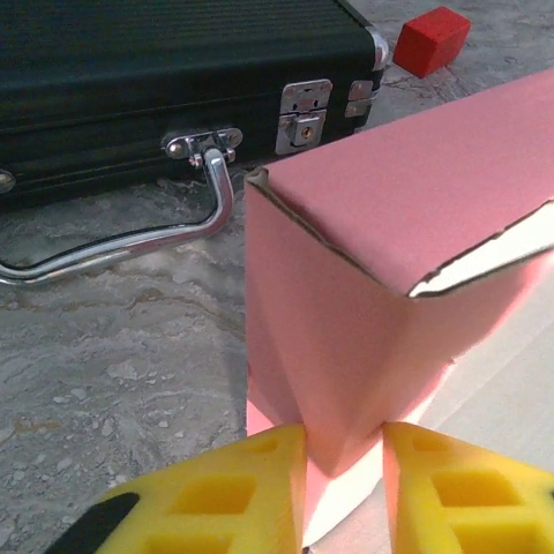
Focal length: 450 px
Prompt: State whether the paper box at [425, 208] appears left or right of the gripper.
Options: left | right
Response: right

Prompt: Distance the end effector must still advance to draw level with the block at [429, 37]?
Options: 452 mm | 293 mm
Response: 293 mm

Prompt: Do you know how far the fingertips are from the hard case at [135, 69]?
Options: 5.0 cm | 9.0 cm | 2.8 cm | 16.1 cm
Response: 16.1 cm

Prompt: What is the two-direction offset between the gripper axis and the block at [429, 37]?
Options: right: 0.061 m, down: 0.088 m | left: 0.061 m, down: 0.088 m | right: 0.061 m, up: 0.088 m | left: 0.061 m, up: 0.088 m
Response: right: 0.061 m, up: 0.088 m

